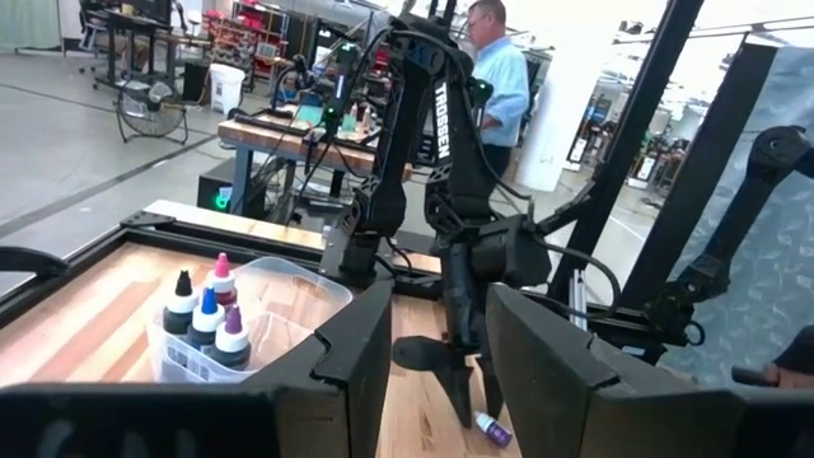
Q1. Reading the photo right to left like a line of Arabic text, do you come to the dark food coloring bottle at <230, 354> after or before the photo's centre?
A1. after

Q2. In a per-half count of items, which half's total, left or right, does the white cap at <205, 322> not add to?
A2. right

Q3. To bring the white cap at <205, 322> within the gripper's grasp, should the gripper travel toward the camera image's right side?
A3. no

